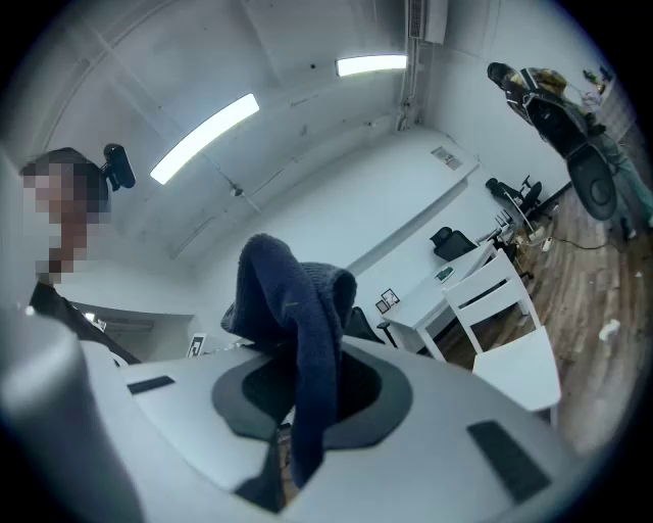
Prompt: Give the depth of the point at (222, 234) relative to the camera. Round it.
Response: 226 cm

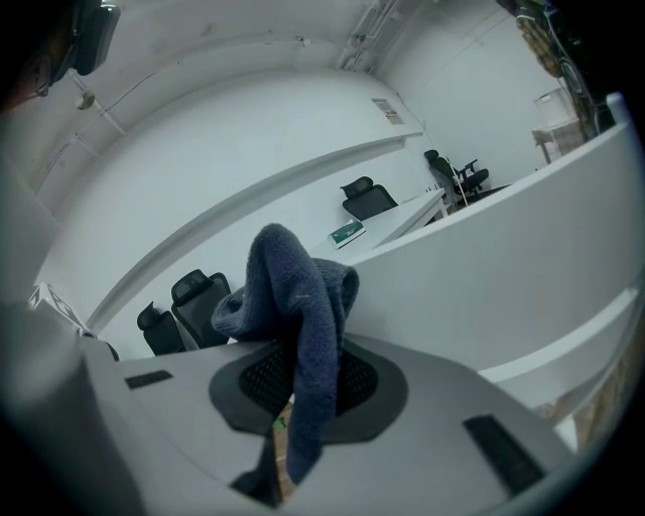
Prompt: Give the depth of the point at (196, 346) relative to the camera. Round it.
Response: 98 cm

